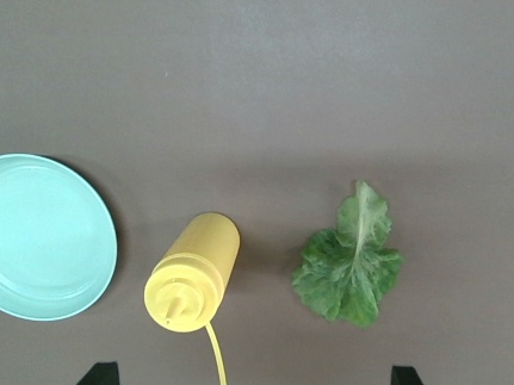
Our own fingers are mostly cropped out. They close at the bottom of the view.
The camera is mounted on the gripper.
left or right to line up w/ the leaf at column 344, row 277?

Right

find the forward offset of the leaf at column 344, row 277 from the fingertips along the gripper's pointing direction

35.9 centimetres

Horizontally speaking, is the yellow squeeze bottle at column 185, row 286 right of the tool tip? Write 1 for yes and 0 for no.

0

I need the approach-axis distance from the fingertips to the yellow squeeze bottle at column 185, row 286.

20.7 centimetres

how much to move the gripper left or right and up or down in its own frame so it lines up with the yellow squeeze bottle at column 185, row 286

Left by 7.2 centimetres; down by 2.8 centimetres

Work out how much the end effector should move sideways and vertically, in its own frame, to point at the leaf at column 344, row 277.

Right by 7.5 centimetres; down by 6.1 centimetres

